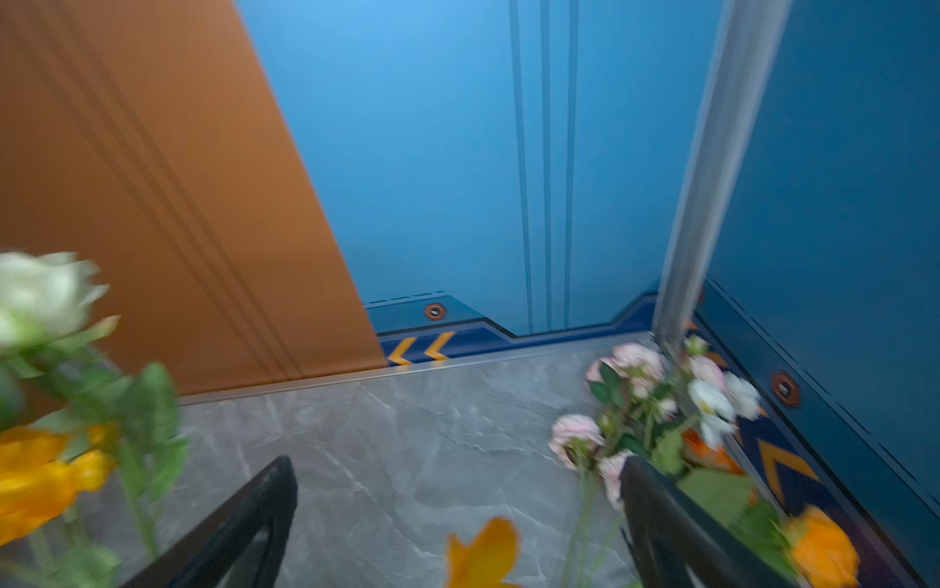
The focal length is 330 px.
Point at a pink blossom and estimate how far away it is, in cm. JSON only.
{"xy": [573, 425], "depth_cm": 48.6}
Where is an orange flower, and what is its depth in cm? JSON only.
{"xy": [824, 554], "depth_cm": 37.1}
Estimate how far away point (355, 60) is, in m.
0.420
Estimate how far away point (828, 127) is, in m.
0.339
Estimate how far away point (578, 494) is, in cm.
46.8
